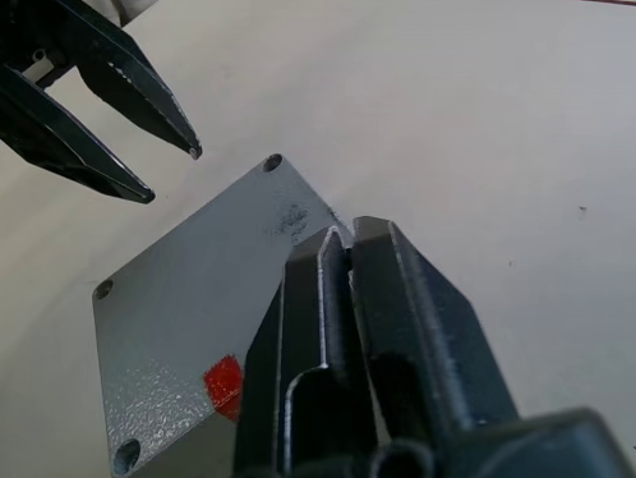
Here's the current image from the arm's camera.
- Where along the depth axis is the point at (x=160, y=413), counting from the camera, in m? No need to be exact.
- 0.12 m.
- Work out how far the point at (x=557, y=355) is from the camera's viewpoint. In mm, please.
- 132 mm.
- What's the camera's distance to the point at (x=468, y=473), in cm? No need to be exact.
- 5 cm.
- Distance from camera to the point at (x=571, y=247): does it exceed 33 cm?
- Nope.
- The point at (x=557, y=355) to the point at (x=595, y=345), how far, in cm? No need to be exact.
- 1 cm.
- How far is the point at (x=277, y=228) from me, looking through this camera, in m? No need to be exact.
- 0.14 m.
